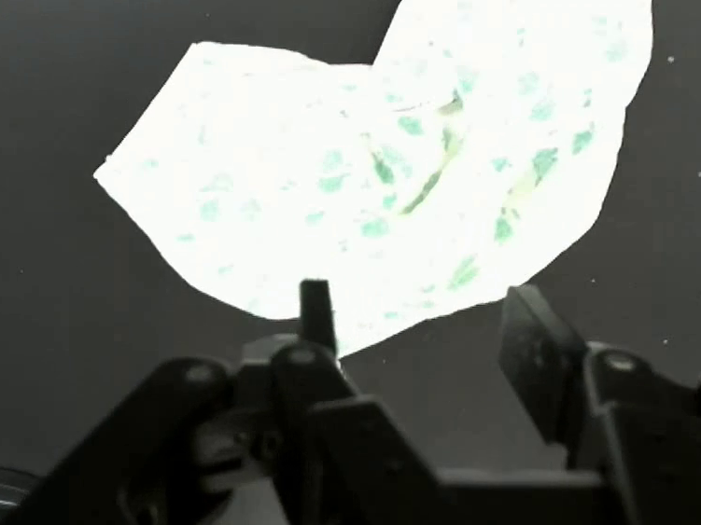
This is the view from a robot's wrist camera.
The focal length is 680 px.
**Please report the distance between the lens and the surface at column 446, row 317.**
The camera is 15.0 in from the surface at column 446, row 317.

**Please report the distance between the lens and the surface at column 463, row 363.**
The camera is 15.6 in from the surface at column 463, row 363.

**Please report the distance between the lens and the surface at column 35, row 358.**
The camera is 15.6 in from the surface at column 35, row 358.

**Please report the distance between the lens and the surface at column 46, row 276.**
The camera is 14.7 in from the surface at column 46, row 276.

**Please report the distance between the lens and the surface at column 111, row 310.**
The camera is 15.1 in from the surface at column 111, row 310.

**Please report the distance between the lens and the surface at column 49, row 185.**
The camera is 13.8 in from the surface at column 49, row 185.

